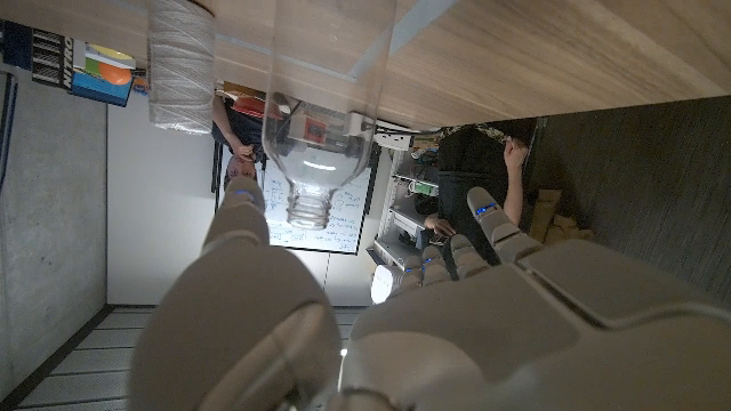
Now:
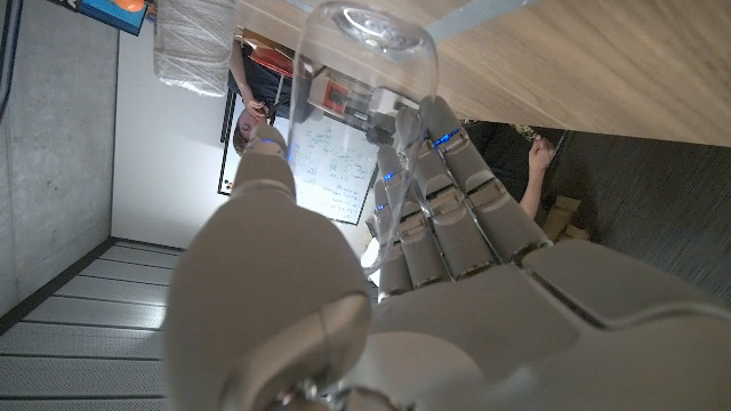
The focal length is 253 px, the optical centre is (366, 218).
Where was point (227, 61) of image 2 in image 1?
[211, 104]
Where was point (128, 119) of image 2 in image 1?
[119, 185]
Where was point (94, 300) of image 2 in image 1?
[92, 374]
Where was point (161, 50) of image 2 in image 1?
[155, 101]
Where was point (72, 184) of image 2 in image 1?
[66, 256]
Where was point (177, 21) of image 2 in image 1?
[167, 76]
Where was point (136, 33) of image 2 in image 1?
[123, 104]
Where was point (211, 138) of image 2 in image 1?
[202, 190]
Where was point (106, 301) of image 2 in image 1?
[105, 373]
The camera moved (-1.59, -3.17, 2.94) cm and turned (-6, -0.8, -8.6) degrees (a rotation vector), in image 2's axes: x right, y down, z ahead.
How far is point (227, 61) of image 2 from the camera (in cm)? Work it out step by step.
Match in image 1: (211, 104)
Lens distortion: small, but non-square pixels can throw off triangulation
Estimated depth ≈ 20.7 cm
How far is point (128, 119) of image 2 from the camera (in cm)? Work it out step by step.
Match in image 1: (119, 185)
Lens distortion: small, but non-square pixels can throw off triangulation
Estimated depth ≈ 183.4 cm
